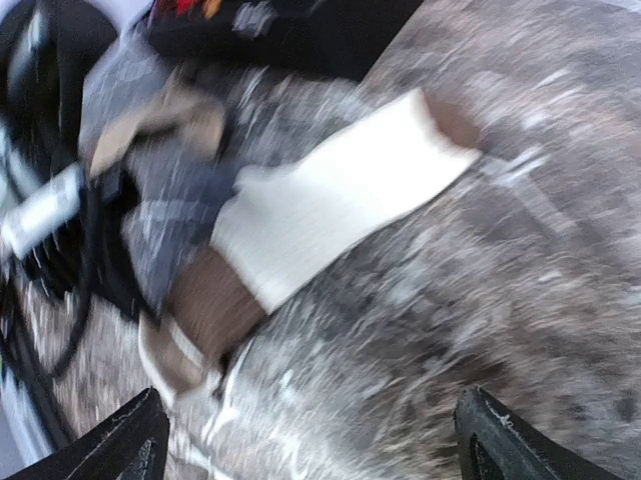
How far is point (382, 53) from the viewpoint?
0.787 ft

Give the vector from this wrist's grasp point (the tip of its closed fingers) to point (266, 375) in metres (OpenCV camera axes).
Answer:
(-0.025, 0.023, 0.086)

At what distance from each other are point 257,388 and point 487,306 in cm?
12.9

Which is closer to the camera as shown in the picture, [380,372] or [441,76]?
[380,372]

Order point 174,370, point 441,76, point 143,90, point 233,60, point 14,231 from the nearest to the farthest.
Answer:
point 14,231 → point 174,370 → point 441,76 → point 233,60 → point 143,90

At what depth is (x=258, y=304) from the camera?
7.81 inches

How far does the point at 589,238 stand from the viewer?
135 mm

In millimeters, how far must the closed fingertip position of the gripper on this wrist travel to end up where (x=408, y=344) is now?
79

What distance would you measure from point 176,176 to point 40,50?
0.551ft

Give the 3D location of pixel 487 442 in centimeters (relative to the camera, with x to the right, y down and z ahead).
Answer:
(5.0, 5.7, 7.7)

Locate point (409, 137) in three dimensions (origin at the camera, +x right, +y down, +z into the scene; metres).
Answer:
(0.061, -0.064, 0.200)

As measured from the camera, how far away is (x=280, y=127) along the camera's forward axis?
0.25m

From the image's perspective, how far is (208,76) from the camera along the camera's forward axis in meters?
0.33

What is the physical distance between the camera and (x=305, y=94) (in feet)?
0.83

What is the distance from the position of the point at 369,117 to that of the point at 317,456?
208mm

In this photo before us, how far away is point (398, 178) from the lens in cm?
19.3

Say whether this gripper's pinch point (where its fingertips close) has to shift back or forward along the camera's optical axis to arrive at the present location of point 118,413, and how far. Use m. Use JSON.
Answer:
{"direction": "back", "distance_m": 0.019}

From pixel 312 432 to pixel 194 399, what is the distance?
0.254ft

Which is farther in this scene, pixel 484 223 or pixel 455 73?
pixel 455 73

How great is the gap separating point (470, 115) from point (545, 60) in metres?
0.08

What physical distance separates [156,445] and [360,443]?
0.329ft

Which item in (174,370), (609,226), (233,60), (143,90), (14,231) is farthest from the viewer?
(143,90)

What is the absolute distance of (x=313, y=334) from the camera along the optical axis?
0.18m

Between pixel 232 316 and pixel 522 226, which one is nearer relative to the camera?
pixel 522 226

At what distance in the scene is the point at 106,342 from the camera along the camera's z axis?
0.795ft

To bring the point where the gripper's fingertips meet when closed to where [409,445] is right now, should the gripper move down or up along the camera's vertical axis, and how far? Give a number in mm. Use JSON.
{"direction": "down", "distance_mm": 44}

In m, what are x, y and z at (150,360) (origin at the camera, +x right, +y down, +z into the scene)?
(-0.097, 0.073, 0.184)
